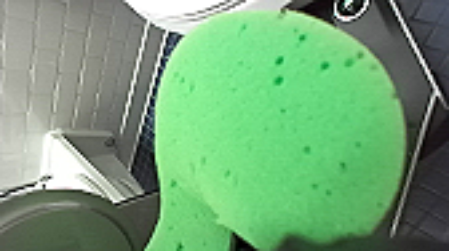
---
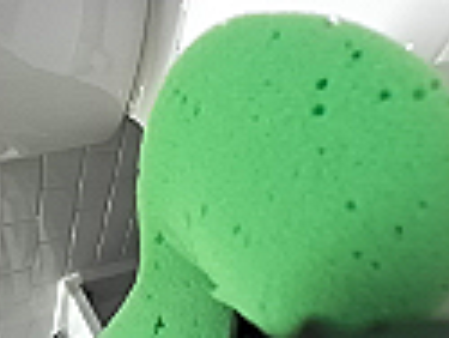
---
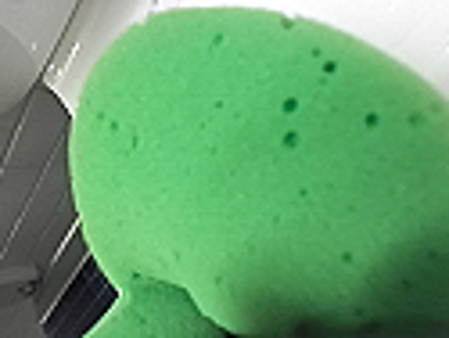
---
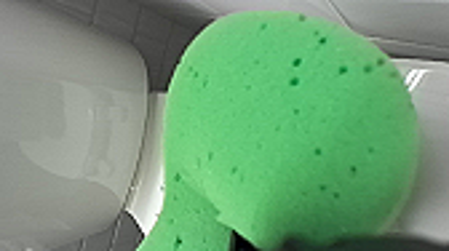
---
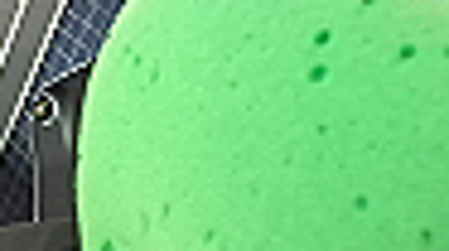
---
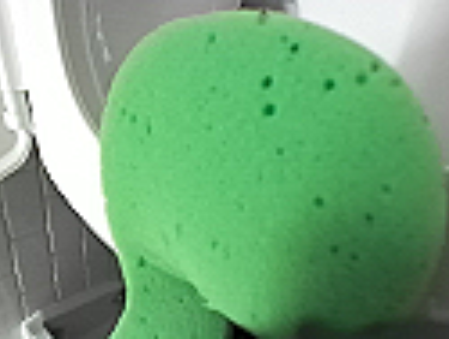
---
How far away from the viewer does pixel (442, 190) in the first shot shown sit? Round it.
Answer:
about 58 cm
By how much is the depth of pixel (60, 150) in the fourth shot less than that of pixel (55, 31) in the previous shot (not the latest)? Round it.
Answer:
82 cm
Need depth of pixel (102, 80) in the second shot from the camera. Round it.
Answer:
about 40 cm
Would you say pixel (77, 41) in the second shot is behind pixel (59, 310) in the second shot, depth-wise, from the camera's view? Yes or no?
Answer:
no
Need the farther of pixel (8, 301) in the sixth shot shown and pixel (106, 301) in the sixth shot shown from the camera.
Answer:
pixel (106, 301) in the sixth shot shown
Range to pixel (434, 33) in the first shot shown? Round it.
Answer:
about 56 cm
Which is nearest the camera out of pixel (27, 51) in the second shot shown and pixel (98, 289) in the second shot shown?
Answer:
pixel (27, 51) in the second shot shown
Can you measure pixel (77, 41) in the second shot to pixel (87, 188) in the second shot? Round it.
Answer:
about 45 cm
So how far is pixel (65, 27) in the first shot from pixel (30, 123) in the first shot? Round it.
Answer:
about 43 cm
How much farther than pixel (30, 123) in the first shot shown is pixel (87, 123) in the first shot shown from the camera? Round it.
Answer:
about 16 cm
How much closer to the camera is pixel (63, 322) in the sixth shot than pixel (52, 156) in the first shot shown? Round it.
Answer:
19 cm
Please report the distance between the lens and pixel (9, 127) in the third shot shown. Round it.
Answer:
about 50 cm
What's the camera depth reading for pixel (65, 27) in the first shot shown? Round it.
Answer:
about 93 cm
